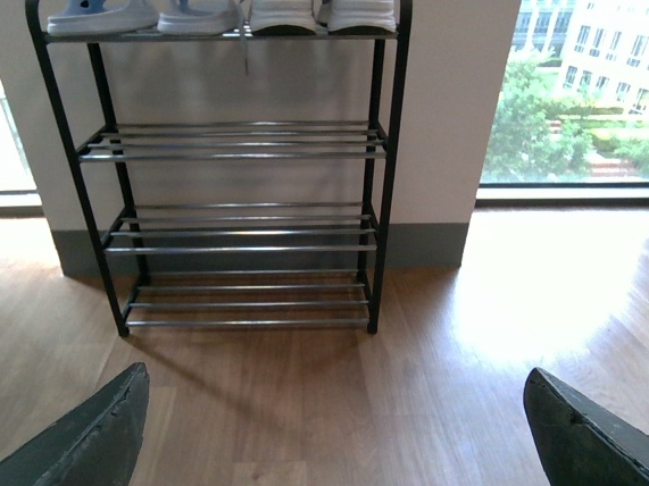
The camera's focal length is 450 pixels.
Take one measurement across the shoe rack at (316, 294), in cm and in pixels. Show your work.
Actual span ≈ 54.3 cm
Edge pixels: (69, 168), (396, 168)
Span in pixels = 396 − 69 = 327 px
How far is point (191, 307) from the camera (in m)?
0.990
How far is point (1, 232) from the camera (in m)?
1.349
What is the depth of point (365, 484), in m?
0.639
